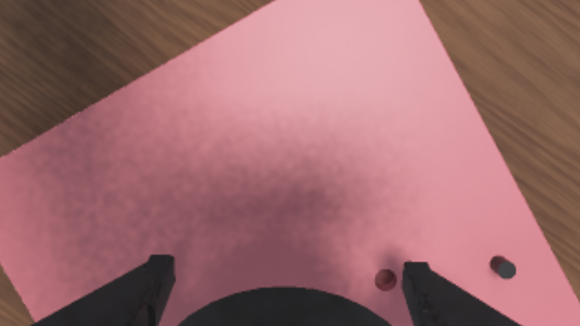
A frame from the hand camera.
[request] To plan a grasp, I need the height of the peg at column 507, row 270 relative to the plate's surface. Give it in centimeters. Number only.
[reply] 1.0
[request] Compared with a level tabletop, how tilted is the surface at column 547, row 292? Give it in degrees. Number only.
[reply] 0
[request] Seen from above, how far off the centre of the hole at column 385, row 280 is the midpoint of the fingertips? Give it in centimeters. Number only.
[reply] 3.7
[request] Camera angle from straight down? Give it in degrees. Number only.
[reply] 4
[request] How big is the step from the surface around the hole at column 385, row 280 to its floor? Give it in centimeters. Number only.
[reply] 0.9
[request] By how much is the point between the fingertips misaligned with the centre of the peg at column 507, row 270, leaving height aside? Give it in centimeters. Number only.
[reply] 7.6
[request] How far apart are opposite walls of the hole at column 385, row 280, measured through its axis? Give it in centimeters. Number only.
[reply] 0.8
